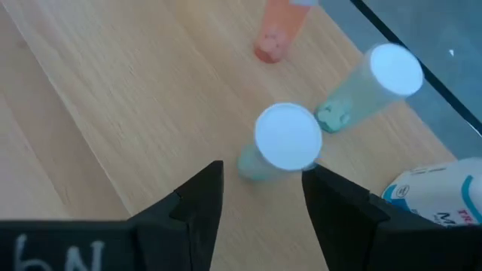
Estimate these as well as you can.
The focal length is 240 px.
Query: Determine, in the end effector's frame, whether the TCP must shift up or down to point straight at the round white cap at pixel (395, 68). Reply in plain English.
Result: For pointing at the round white cap at pixel (395, 68), the required vertical shift in the end effector's frame is up.
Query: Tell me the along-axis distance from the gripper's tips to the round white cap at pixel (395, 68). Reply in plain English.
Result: The forward distance from the fingertips along the tool axis to the round white cap at pixel (395, 68) is 16 millimeters.
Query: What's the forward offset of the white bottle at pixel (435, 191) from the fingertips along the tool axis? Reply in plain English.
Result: Along where the gripper points, the separation between its tips and the white bottle at pixel (435, 191) is 6 millimeters.
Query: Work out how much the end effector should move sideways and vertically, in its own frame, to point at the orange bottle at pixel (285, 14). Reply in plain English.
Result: The in-plane displacement from the gripper axis to the orange bottle at pixel (285, 14) amounts to 13 millimeters right and 70 millimeters up.
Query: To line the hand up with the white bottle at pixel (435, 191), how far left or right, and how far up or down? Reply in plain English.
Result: The planar move that aligns the end effector with the white bottle at pixel (435, 191) is 85 millimeters right and 12 millimeters down.
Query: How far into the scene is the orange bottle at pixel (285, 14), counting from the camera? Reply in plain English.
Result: Along the camera's viewing axis, the orange bottle at pixel (285, 14) is 133 millimeters out.
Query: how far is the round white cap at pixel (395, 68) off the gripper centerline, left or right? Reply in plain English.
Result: Compared with the fingertips, the round white cap at pixel (395, 68) sits off to the side by 58 millimeters right.
